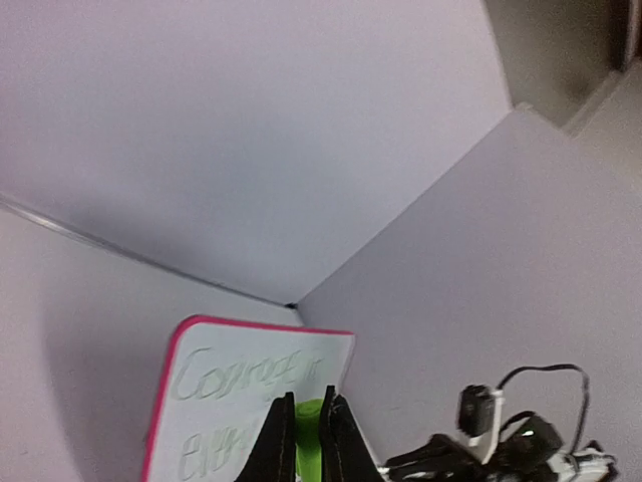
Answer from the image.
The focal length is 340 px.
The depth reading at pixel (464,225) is thirty-four inches.
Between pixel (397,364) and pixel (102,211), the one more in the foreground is pixel (102,211).
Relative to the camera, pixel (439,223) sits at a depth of thirty-six inches.
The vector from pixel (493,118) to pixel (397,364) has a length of twenty-nine inches.
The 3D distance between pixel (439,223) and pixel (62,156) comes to thirty-five inches.
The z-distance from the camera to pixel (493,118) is thirty-four inches.
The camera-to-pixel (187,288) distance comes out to twenty-seven inches.
